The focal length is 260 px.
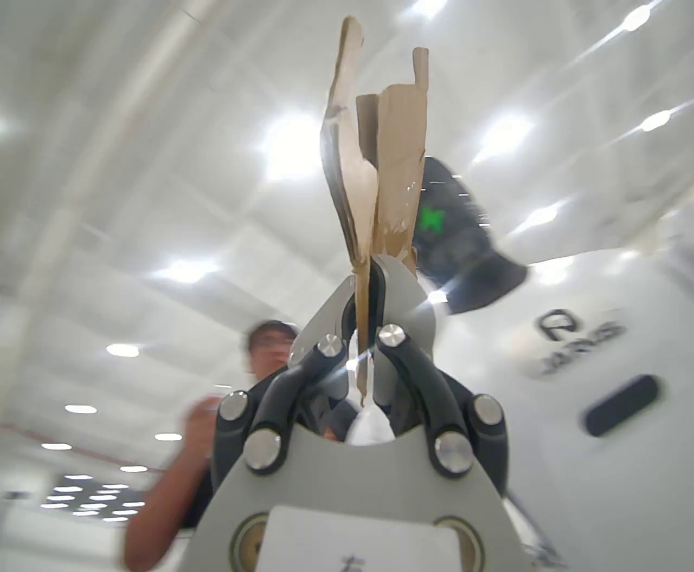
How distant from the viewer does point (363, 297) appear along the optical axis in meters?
0.105

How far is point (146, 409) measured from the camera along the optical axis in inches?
176.22

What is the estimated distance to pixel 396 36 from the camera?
2.819 m

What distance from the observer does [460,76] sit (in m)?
3.114

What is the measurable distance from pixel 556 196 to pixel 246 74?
4.560 meters

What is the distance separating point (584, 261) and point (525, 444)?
21.7cm

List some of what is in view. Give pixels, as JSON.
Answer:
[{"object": "carton", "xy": [380, 163]}]

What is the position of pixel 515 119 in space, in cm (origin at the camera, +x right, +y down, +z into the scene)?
(210.0, -203.1, 335.1)

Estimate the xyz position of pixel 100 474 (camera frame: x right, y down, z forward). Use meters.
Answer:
(-4.621, 3.603, 4.170)

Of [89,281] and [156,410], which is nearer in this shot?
[89,281]

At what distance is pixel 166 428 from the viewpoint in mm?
4675

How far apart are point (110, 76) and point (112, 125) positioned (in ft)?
1.857

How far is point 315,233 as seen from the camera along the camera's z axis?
12.829ft

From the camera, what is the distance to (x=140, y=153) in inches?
129.52

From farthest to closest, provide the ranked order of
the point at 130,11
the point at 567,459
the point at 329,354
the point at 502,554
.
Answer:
the point at 130,11
the point at 567,459
the point at 329,354
the point at 502,554

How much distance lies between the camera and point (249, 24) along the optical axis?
8.988 feet

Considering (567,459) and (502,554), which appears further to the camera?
(567,459)

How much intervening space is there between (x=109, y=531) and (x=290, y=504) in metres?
6.958
